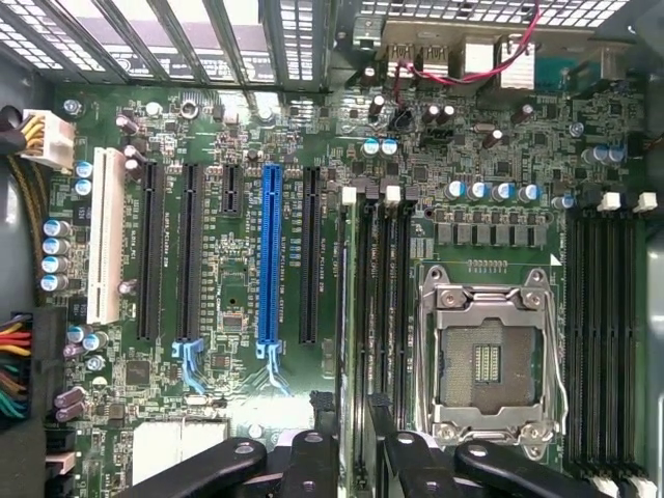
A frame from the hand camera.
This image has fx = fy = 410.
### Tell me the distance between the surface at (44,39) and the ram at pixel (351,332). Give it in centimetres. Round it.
19

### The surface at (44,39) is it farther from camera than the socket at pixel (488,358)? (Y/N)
N

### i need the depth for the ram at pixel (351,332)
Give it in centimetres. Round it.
21

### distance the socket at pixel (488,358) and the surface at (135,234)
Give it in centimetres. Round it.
20

